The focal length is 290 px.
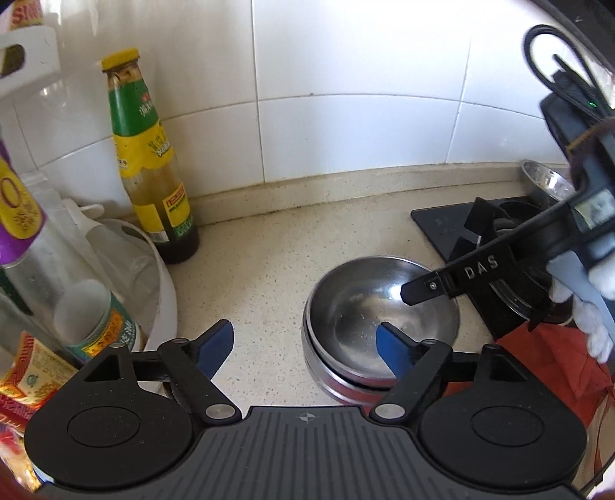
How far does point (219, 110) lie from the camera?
309 mm

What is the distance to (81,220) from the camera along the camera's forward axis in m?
0.284

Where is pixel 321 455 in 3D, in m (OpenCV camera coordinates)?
(0.002, 0.038, 0.047)

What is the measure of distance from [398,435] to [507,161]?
70.6 centimetres

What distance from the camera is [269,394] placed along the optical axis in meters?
0.250

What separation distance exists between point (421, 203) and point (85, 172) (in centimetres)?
52.6

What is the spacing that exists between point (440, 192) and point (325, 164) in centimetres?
23.1

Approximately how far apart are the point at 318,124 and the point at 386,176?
14.9 centimetres

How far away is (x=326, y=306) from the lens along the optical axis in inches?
9.24

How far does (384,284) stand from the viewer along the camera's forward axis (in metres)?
0.247

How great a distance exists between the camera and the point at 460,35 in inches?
11.71

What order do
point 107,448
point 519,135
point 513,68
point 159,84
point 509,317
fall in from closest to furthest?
point 107,448 < point 159,84 < point 509,317 < point 513,68 < point 519,135

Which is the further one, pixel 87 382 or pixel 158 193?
pixel 158 193

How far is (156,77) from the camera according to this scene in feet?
0.820

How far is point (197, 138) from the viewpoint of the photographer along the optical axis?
32.6cm

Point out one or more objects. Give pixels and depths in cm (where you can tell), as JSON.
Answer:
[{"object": "white round rack", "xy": [165, 292], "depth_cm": 25.7}, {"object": "tall sauce bottle", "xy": [154, 173], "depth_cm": 25.9}, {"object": "small steel bowl", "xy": [546, 181], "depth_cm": 50.1}, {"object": "black gas stove", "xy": [481, 239]}, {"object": "red cloth", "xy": [550, 365]}]

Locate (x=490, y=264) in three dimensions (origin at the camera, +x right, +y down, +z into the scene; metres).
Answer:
(0.099, 0.002, 0.136)

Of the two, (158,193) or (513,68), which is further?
(513,68)
